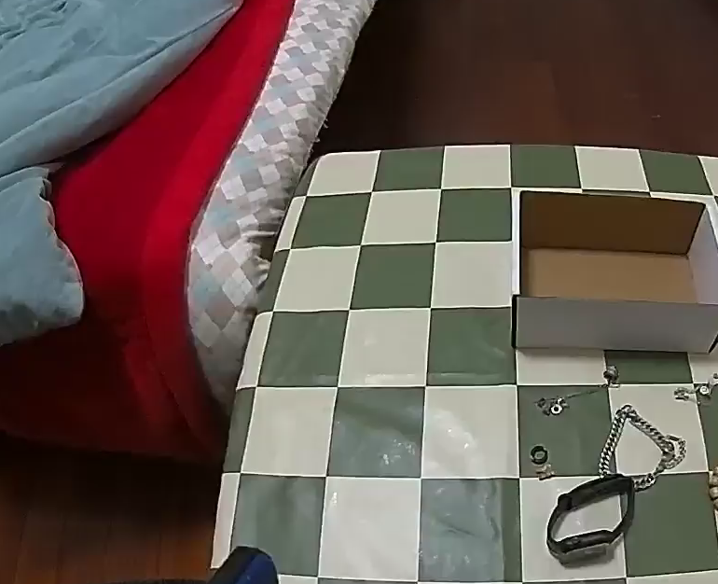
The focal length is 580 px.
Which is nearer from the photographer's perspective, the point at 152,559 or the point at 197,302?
the point at 197,302

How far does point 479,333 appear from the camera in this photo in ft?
1.609

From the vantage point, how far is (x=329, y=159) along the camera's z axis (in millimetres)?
687

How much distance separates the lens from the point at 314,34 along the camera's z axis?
36.26 inches

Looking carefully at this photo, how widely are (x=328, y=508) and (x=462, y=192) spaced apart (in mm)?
357

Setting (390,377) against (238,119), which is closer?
(390,377)

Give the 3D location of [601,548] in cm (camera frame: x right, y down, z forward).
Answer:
(16.9, 18.3, 35.2)

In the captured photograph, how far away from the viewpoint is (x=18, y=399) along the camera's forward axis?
0.751 meters

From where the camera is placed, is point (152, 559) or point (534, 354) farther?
point (152, 559)

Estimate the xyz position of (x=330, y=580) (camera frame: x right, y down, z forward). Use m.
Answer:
(-0.030, 0.209, 0.386)

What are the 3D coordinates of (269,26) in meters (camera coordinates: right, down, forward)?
(-0.175, -0.450, 0.899)

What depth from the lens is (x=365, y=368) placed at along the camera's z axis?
0.493 metres

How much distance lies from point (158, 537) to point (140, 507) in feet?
0.239

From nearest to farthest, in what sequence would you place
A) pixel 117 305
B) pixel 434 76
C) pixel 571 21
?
pixel 117 305 → pixel 434 76 → pixel 571 21

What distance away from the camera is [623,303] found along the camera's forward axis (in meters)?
0.402

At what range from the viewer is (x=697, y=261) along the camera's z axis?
1.527 ft

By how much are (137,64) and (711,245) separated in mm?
784

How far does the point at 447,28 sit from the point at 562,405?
1.699 meters

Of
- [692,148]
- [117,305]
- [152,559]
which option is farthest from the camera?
[692,148]

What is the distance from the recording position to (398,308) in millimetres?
526

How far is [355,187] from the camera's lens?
0.644 meters

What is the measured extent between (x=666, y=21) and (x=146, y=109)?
181.2cm

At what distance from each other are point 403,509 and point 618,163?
1.482 feet
